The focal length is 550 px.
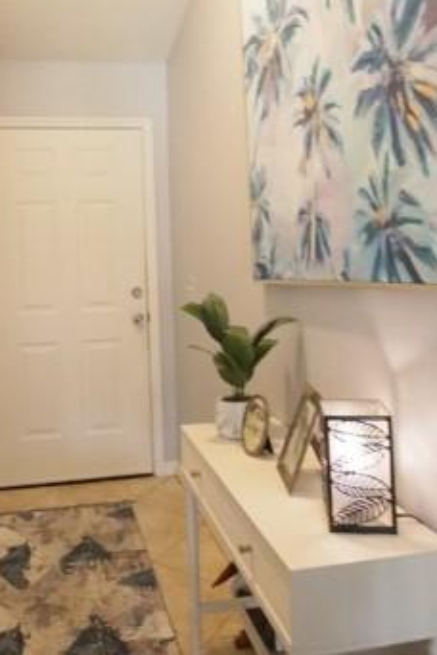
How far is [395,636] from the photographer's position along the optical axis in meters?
1.15

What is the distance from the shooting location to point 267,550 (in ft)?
3.95

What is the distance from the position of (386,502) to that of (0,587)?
169 cm

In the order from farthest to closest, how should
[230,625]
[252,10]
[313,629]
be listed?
[230,625] → [252,10] → [313,629]

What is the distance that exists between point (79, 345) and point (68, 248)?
0.57 metres

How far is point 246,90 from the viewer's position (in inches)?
69.9

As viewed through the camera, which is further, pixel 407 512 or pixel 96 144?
pixel 96 144

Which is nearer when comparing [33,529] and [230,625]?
[230,625]

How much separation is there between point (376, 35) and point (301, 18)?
0.35 metres

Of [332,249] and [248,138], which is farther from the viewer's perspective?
[248,138]

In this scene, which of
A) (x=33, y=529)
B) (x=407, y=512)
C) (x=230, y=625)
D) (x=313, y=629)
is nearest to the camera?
(x=313, y=629)

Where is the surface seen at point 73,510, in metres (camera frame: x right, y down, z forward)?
(-0.76, 0.89, 2.92)

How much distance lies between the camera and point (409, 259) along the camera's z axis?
45.0 inches

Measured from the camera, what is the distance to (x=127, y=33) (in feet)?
8.85

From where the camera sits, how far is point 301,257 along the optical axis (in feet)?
5.12

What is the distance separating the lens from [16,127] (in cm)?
282

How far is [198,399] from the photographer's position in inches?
115

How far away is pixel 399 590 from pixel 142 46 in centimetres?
274

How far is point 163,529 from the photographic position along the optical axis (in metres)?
2.74

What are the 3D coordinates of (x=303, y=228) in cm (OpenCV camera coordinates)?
(22, -28, 153)

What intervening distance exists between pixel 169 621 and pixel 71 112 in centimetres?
245

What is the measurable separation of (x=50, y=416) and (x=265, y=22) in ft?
7.89

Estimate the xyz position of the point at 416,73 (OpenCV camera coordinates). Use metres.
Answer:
(0.37, -0.49, 1.05)
